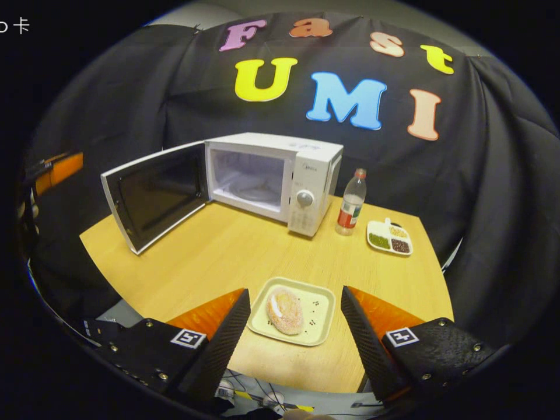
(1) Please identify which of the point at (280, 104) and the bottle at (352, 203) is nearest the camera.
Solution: The bottle at (352, 203)
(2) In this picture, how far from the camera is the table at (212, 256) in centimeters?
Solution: 41.6 centimeters
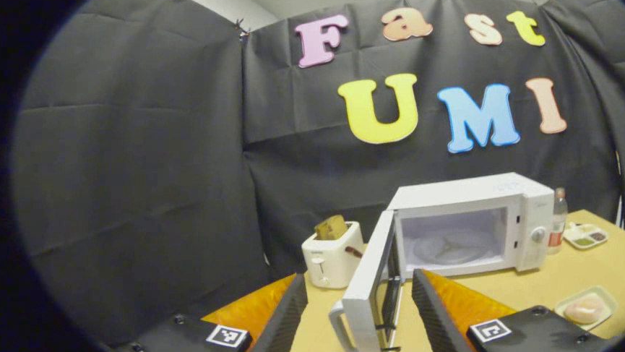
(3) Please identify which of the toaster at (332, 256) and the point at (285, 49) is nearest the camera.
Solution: The toaster at (332, 256)
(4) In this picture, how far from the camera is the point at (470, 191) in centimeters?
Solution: 53.9 centimeters
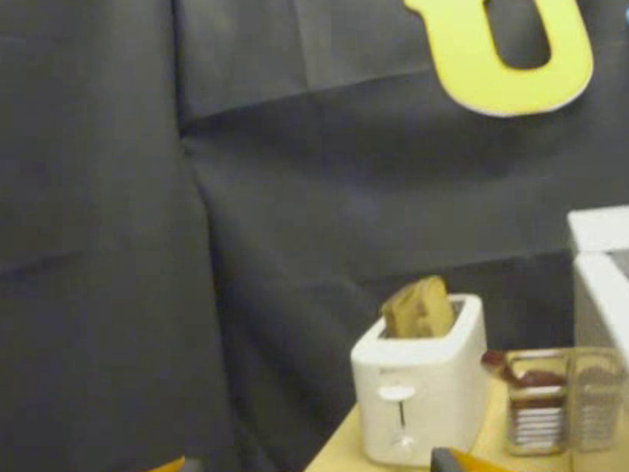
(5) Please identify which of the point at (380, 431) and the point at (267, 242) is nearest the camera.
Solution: The point at (380, 431)
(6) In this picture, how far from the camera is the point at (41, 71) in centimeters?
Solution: 69.2 centimeters
